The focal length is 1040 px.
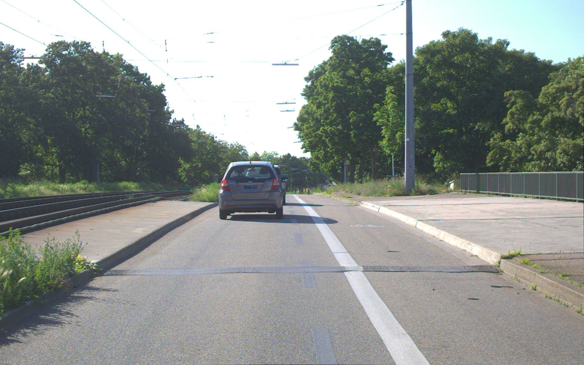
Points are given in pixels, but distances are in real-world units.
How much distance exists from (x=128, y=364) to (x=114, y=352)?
1.41 feet

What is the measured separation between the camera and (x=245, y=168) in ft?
90.8

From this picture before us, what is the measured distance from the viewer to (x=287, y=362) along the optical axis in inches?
311

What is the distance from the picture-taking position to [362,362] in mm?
7879

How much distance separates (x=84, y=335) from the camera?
9.08m

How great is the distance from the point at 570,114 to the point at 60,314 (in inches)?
1431

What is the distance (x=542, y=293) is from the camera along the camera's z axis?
40.8 feet

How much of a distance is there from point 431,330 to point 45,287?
13.3 feet

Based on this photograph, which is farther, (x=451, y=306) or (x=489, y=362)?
(x=451, y=306)

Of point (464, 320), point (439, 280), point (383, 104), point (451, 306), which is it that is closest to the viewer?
point (464, 320)

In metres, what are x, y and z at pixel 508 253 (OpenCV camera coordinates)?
(3.18, 1.08, 15.19)

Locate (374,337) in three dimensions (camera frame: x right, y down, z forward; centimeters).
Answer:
(73, 136, 898)

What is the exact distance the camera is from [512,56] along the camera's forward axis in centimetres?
6317

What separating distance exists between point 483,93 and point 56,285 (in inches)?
2065

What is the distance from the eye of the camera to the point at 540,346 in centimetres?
884

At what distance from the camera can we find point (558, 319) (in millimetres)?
10339

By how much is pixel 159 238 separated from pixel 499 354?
470 inches

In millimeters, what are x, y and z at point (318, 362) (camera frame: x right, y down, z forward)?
(217, 1380, 7886)

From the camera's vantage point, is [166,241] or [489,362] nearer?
[489,362]

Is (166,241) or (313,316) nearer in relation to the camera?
(313,316)

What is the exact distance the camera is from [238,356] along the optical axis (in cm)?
819

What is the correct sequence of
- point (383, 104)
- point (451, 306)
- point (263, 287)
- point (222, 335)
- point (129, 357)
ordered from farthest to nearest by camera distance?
point (383, 104)
point (263, 287)
point (451, 306)
point (222, 335)
point (129, 357)

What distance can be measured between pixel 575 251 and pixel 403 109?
4381cm
